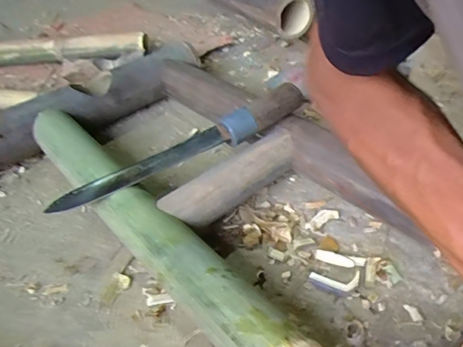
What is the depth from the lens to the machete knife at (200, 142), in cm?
50.3
